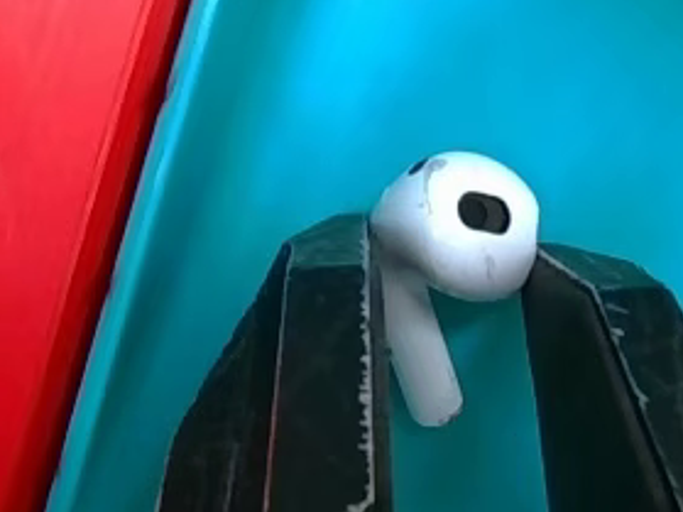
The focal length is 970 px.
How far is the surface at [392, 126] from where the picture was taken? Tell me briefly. From where the picture was taken, the surface at [392, 126] is about 10.8 centimetres away.
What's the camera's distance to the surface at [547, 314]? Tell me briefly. Measured from the camera, the surface at [547, 314] is 9.2 centimetres away.
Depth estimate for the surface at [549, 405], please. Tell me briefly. The surface at [549, 405] sits 9.0 centimetres from the camera.
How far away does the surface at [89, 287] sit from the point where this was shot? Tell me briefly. From the lens, the surface at [89, 287] is about 10.6 centimetres away.
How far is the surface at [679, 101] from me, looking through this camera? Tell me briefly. The distance between the lens and the surface at [679, 101] is 10.7 centimetres.
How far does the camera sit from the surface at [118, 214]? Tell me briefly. The estimated depth of the surface at [118, 214] from the camera is 10.4 centimetres.
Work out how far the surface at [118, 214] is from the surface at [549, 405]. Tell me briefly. Going straight from the surface at [118, 214] to the surface at [549, 405] covers 4.9 centimetres.
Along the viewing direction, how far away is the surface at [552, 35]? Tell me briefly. The range from the camera to the surface at [552, 35] is 10.6 centimetres.
